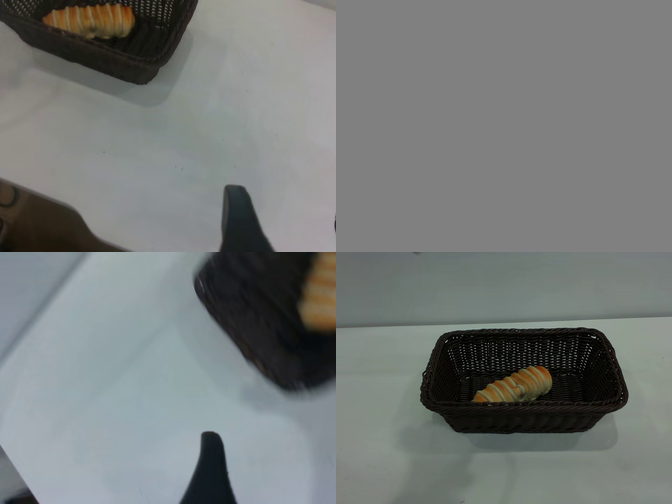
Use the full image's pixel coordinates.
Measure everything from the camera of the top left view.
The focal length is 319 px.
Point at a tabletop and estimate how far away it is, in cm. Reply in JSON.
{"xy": [182, 169], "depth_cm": 46.7}
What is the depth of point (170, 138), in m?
0.492
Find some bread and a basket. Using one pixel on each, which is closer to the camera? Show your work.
Bread: pixel (89, 19), depth ~ 52.4 cm
Basket: pixel (131, 57), depth ~ 44.0 cm
Compare the depths: 44.0 < 52.4
Closer: basket
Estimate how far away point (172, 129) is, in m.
0.500
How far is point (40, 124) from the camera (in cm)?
48.7
